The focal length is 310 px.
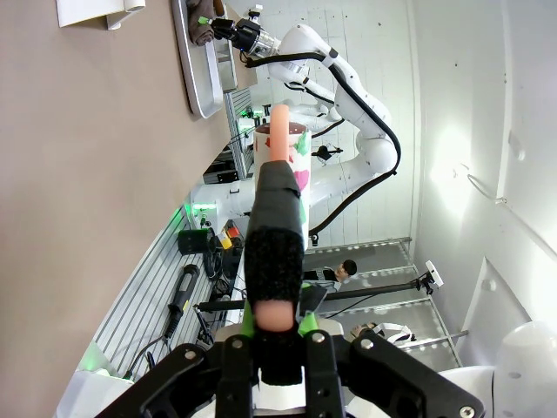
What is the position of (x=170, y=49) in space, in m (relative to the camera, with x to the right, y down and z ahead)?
(-0.256, -0.392, 0.594)

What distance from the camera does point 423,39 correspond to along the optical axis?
3194 mm

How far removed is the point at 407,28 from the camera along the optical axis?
3427 mm

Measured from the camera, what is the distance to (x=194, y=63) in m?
0.763

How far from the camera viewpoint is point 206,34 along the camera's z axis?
73.4 centimetres

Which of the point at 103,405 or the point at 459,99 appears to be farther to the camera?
the point at 459,99

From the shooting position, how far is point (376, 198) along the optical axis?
4.519 meters

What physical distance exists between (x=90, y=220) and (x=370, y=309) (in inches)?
139.12

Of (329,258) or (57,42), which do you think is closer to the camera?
(57,42)

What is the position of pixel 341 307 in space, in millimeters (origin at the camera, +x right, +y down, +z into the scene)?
(668, 978, 3566)

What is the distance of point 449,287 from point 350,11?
3705 millimetres

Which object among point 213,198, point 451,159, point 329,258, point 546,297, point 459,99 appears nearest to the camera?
point 213,198

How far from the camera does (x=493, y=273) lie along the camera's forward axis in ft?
7.817

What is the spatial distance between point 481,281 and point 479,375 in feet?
9.258

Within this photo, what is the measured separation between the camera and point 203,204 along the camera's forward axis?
3.392 ft

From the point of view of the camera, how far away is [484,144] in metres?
2.362

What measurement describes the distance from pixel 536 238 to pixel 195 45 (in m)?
2.362

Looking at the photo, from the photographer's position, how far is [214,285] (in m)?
1.222

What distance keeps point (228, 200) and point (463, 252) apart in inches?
113.07

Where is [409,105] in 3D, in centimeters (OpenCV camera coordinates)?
(171.4, -163.5, 388.1)

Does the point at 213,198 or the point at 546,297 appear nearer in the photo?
the point at 213,198

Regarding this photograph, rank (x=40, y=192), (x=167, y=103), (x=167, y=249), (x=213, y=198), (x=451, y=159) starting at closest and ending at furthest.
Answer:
(x=40, y=192) < (x=167, y=103) < (x=167, y=249) < (x=213, y=198) < (x=451, y=159)

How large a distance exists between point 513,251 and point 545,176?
0.713m
